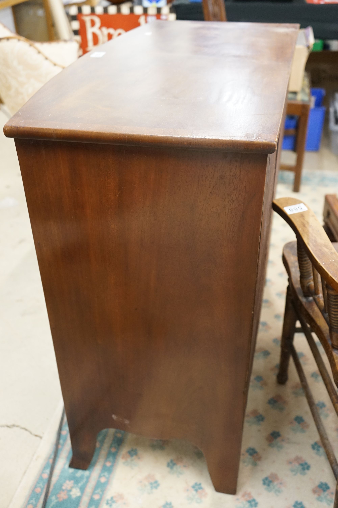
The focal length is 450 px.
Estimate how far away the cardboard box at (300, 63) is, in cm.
242.2
